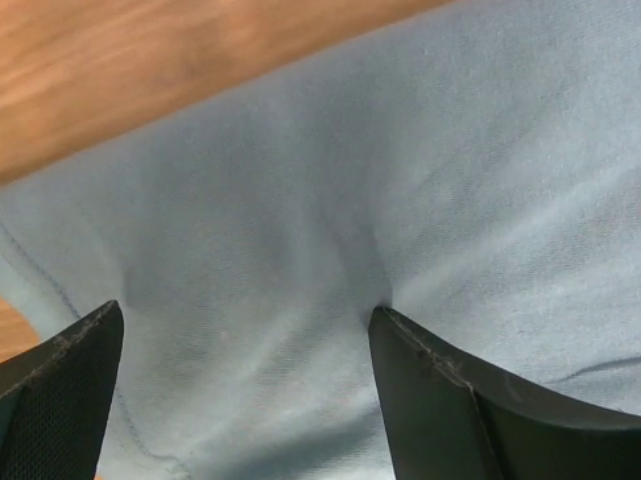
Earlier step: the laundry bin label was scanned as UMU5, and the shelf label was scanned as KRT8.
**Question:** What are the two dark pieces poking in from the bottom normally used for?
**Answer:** They are normally used for gripping and holding objects.

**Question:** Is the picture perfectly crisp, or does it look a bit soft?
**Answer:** A bit soft

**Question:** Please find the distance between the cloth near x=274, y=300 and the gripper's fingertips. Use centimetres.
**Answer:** 0.9

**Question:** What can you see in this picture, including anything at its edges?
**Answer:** Grey cloth, wooden surface, two dark gripper fingers

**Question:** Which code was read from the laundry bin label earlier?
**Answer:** UMU5

